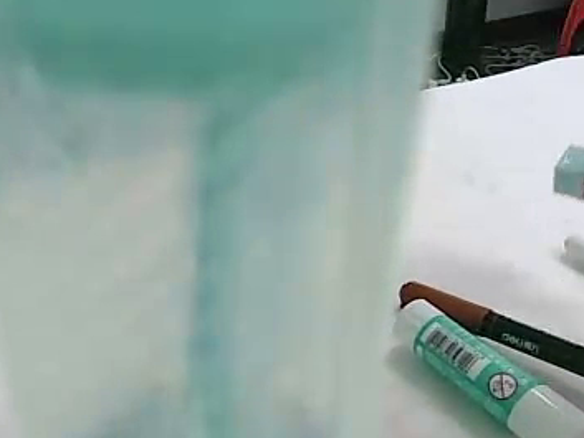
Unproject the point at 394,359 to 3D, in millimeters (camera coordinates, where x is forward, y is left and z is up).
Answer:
(276, -37, -51)

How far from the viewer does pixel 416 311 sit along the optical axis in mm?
283

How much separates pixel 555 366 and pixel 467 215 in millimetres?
92

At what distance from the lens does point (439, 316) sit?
11.01 inches

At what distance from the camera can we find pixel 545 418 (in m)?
0.243

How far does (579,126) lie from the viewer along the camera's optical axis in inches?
15.83

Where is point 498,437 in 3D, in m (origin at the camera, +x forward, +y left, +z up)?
(0.251, -0.066, -0.071)

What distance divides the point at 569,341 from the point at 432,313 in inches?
1.79

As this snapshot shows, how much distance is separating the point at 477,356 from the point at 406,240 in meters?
0.074

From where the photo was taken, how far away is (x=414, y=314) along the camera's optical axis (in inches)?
11.14

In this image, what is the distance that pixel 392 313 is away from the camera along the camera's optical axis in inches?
11.35

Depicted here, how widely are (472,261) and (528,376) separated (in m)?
0.073

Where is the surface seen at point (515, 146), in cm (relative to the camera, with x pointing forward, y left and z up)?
(38.7, -10.8, 3.5)

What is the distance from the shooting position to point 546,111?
413mm

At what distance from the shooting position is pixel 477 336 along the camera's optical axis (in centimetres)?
28.5

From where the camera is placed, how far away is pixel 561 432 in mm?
240
